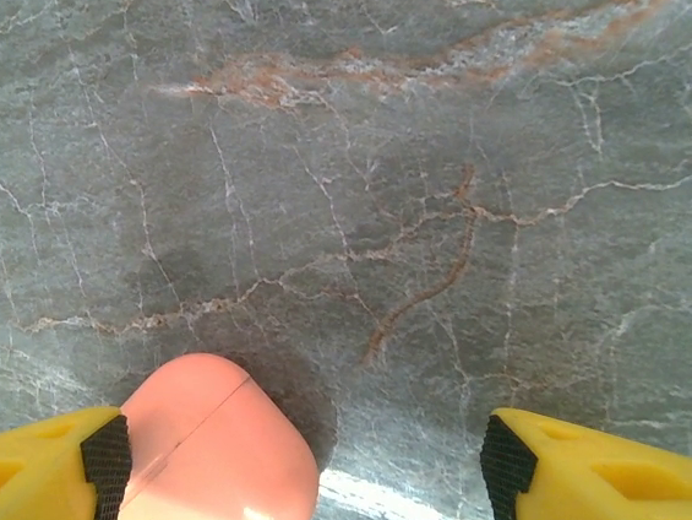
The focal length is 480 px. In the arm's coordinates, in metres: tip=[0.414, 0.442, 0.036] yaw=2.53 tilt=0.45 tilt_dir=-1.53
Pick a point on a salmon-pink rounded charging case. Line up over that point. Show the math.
Salmon-pink rounded charging case: pixel (224, 475)
Going straight down, the gripper lands at: (323, 403)
Error right in the image ≈ -0.016 m
Error up in the image ≈ -0.009 m
Image right, in the arm's axes = (cos(yaw), sin(yaw)) = (cos(2.53), sin(2.53)) = (-0.819, 0.574)
Image up, in the arm's axes = (-sin(yaw), cos(yaw)) = (-0.574, -0.819)
Move = error right × image right + error up × image up = -0.016 × (-0.819, 0.574) + (-0.009) × (-0.574, -0.819) = (0.018, -0.002) m
Target = tip + move = (0.414, 0.442) + (0.018, -0.002) = (0.432, 0.440) m
Length of the move = √(0.018² + (-0.002)²) = 0.018 m
Lined up to begin with (within 0.02 m)? 0.018 < 0.02, so yes
